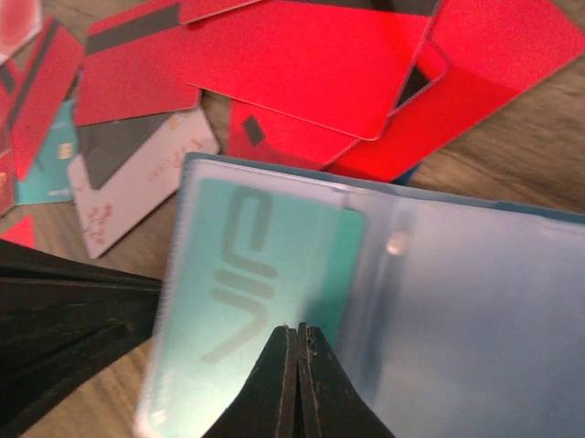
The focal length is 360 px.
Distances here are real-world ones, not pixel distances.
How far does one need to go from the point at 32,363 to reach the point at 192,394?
54mm

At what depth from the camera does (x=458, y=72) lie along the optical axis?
9.3 cm

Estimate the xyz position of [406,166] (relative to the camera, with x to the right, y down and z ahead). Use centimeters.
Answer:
(3.2, -1.4, 9.7)

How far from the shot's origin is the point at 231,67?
0.426ft

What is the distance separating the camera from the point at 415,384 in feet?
0.275

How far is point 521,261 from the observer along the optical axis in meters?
0.076

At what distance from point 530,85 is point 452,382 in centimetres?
7.3

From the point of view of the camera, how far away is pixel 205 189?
116mm

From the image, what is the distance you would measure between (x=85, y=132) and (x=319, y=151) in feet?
0.430

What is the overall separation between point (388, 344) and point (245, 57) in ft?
0.345

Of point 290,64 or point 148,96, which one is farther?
point 148,96

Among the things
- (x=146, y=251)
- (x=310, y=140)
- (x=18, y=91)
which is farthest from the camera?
(x=18, y=91)

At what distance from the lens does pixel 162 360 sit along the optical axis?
11.9 centimetres

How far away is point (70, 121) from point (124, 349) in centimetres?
12.6

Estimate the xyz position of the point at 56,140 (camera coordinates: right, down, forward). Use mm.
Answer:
(-126, -42, 189)

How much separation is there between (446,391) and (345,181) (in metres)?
0.057

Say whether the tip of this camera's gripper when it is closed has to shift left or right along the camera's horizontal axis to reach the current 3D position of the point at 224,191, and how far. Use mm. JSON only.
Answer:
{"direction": "left", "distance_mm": 22}

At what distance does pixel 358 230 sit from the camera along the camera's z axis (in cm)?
9.2

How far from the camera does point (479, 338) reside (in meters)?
0.078

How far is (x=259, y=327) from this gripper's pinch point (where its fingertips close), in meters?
0.014

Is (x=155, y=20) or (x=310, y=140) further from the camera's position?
(x=155, y=20)

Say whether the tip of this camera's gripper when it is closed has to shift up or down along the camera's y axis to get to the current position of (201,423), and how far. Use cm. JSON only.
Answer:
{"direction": "down", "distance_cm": 2.9}

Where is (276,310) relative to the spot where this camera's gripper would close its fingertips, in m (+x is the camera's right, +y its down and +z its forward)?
(-0.006, -0.008, 0.006)

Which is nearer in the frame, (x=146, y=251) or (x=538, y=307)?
(x=538, y=307)

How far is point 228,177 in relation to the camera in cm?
11.2

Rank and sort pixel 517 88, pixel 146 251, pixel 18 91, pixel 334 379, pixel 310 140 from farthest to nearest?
pixel 18 91, pixel 146 251, pixel 310 140, pixel 517 88, pixel 334 379

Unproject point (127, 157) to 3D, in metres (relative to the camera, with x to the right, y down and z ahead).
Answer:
(-0.072, -0.027, 0.158)
